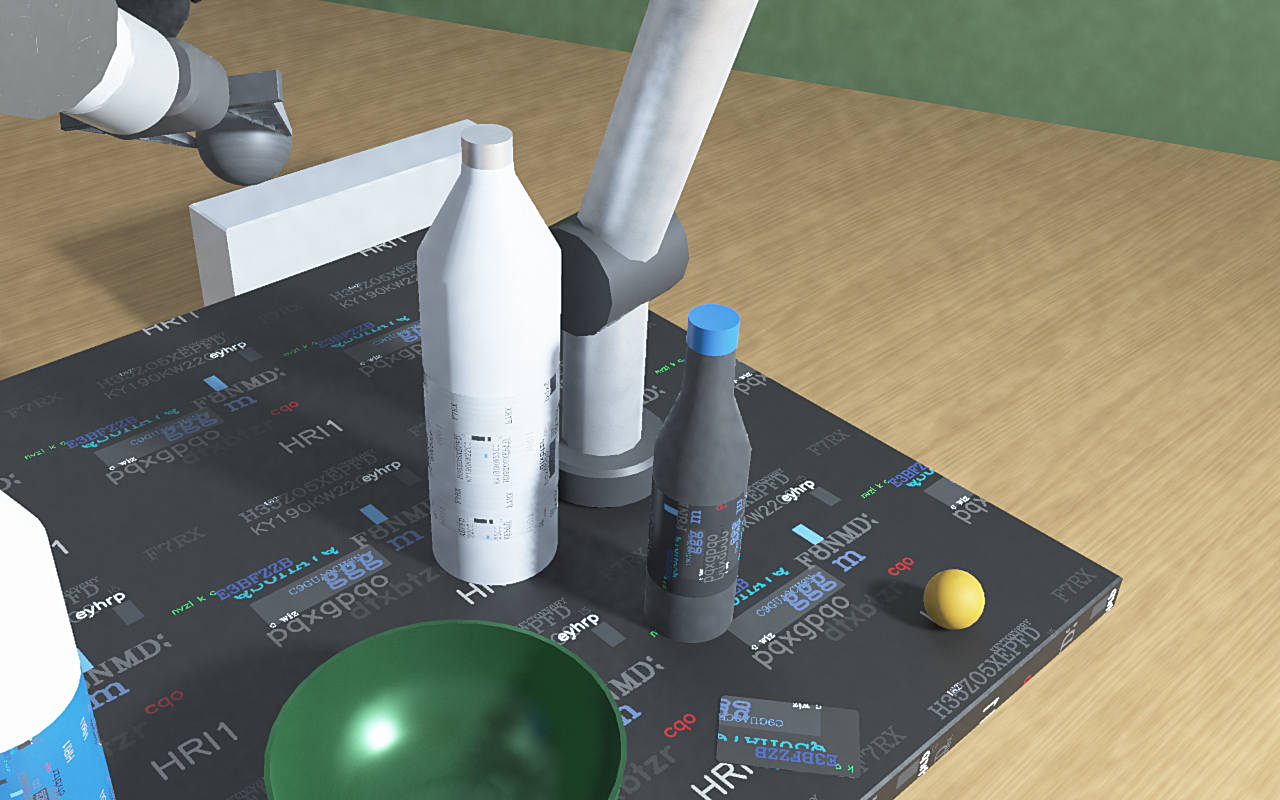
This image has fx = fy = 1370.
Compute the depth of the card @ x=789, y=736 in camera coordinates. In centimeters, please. 83.6 centimetres.
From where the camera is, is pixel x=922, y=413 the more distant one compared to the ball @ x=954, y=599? Yes.
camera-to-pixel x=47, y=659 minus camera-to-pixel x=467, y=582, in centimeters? Depth difference is -33.0 centimetres.
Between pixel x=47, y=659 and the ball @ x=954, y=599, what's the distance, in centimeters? Roughly 55.0 centimetres.
